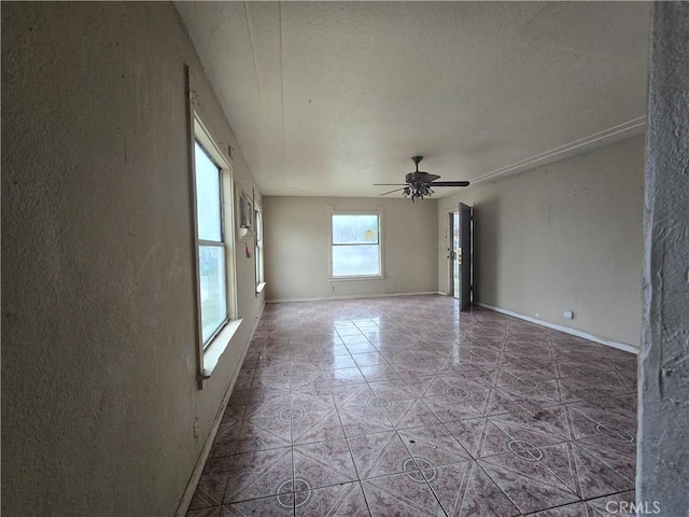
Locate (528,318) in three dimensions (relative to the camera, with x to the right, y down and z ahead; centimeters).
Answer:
(292, 95, 476)

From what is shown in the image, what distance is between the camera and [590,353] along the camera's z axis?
10.9 ft

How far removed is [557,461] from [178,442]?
2.00m

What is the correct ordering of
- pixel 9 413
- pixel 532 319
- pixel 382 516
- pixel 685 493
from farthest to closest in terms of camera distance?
pixel 532 319 → pixel 382 516 → pixel 9 413 → pixel 685 493

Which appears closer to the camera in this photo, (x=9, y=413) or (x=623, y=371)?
(x=9, y=413)

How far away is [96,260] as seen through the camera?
810 millimetres

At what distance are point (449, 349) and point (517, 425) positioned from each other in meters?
1.52

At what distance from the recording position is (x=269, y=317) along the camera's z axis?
5.33 meters

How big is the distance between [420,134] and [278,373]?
282 cm

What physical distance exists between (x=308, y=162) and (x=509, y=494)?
3.84 meters

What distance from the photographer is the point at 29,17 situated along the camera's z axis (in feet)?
2.00

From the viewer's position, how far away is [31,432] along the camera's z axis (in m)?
0.58

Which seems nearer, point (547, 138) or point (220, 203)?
point (220, 203)

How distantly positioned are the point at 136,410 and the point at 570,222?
4.88 meters

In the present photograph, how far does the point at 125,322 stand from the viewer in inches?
37.5

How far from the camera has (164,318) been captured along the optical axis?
49.5 inches

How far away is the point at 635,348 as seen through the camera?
326 cm

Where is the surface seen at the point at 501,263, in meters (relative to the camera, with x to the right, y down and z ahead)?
(2.80, 0.09, 5.34)

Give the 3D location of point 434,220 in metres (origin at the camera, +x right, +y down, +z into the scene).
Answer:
(2.23, -0.95, 7.42)

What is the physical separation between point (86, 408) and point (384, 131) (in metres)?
3.03

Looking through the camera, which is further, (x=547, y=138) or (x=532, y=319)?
(x=532, y=319)

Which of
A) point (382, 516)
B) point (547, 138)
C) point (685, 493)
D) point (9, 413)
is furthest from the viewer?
point (547, 138)

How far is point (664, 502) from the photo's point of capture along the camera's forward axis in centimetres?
46
